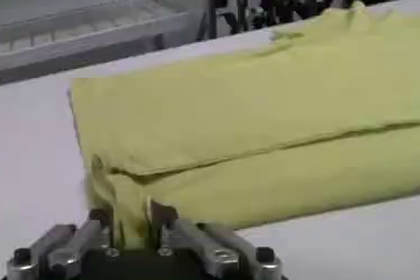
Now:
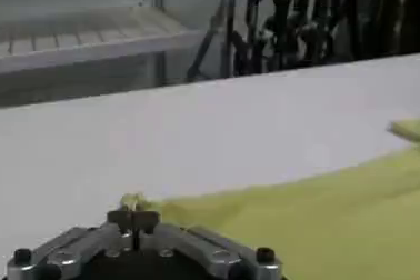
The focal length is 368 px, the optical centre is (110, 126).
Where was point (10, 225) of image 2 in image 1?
out of view
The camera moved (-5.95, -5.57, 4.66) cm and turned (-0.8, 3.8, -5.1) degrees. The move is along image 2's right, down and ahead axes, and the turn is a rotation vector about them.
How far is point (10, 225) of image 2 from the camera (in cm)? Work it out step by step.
Same point in image 1: out of view, so can't triangulate
Depth ≈ 27.5 cm
